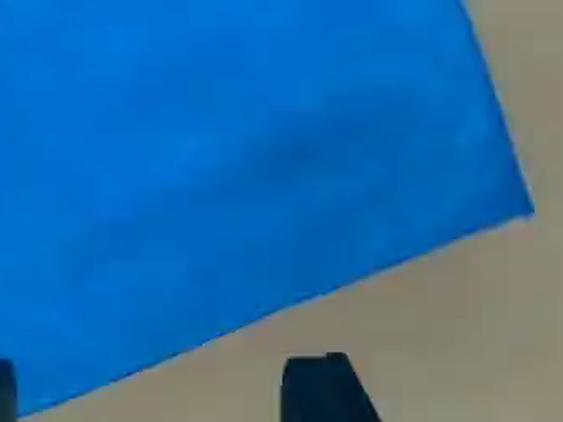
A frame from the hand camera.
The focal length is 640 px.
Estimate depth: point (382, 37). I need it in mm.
Approx. 366 millimeters.
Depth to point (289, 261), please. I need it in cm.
Approx. 40.6 centimeters.
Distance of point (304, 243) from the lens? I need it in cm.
Approx. 40.3 centimeters.
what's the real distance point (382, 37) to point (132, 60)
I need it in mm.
Approx. 141 millimeters.
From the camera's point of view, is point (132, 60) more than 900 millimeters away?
Nope.
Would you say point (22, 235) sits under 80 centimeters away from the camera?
Yep.
